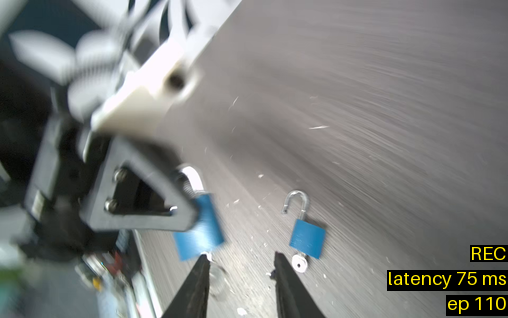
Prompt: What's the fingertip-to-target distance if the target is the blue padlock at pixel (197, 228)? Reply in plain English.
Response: Close to 0.043 meters.

